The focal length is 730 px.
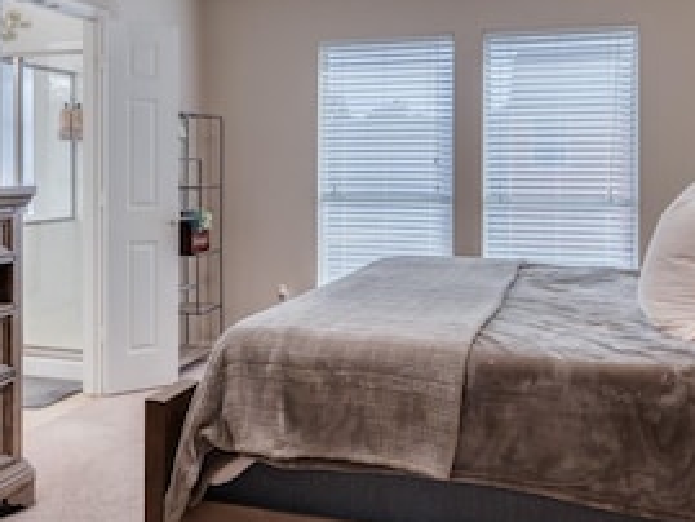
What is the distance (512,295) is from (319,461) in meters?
1.01

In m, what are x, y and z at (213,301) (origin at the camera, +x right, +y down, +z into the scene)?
(-0.94, 0.25, 5.20)

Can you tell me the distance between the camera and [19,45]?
14.5 ft

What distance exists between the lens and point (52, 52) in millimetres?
4347

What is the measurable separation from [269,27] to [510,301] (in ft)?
10.4

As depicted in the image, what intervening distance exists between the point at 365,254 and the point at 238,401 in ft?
10.00

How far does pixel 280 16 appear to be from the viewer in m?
4.87

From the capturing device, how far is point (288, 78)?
4.92m

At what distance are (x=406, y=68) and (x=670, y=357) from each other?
3351 mm

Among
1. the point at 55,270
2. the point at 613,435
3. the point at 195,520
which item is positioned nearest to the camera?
the point at 613,435

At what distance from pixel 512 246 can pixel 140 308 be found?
2286mm

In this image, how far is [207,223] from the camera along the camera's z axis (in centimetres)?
472

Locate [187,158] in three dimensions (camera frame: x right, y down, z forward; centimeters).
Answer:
(-109, -72, 495)

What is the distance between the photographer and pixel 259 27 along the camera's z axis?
492cm

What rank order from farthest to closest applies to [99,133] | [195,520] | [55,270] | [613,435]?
[55,270], [99,133], [195,520], [613,435]

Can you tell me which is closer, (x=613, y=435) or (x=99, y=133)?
(x=613, y=435)

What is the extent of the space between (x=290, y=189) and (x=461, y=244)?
1220 mm

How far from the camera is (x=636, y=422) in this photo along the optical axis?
5.56 ft

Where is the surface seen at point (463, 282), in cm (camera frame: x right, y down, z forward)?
(44, 7, 279)

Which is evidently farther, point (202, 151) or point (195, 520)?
point (202, 151)

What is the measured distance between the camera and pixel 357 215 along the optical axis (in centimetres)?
497

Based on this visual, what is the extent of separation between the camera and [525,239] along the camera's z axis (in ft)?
15.2

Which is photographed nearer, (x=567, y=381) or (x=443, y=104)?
(x=567, y=381)
